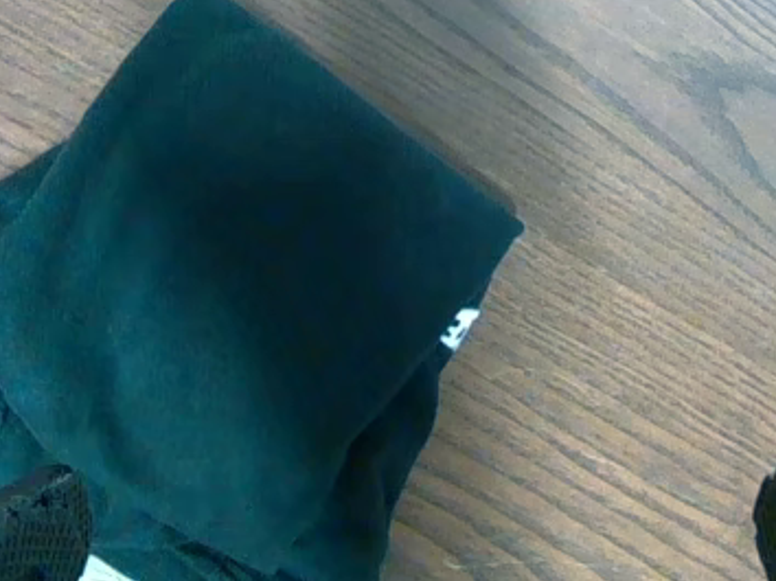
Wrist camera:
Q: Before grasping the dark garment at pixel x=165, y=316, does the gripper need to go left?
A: Yes
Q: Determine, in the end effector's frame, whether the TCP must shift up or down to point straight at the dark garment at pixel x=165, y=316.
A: Move down.
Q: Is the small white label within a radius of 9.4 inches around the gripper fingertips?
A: Yes
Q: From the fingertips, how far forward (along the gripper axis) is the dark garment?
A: About 4.6 inches, forward only.
